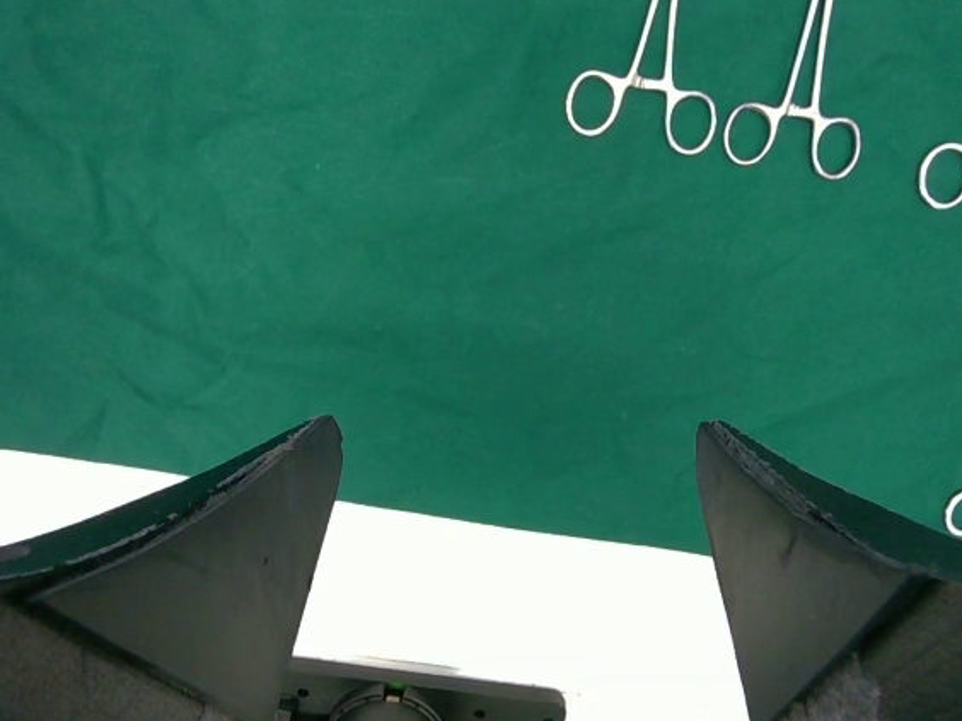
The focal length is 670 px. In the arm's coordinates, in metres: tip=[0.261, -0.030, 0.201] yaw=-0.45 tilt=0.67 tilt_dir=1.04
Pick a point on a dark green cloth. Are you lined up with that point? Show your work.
Dark green cloth: pixel (304, 190)
Where the gripper would land if lowered vertically: (513, 310)
Error right in the picture ≈ -0.098 m
Error up in the picture ≈ 0.057 m
Picture right, in the arm's axes = (cos(yaw), sin(yaw)) = (cos(-0.45), sin(-0.45)) = (0.900, -0.435)
Picture up, in the arm's axes = (-sin(yaw), cos(yaw)) = (0.435, 0.900)
Move = error right × picture right + error up × picture up = -0.098 × (0.900, -0.435) + 0.057 × (0.435, 0.900) = (-0.063, 0.094) m
Goal = tip + move = (0.261, -0.030) + (-0.063, 0.094) = (0.198, 0.064) m
Distance to move = √((-0.063)² + 0.094²) = 0.113 m
Lined up (within 0.02 m)? 0.113 ≥ 0.02, so no
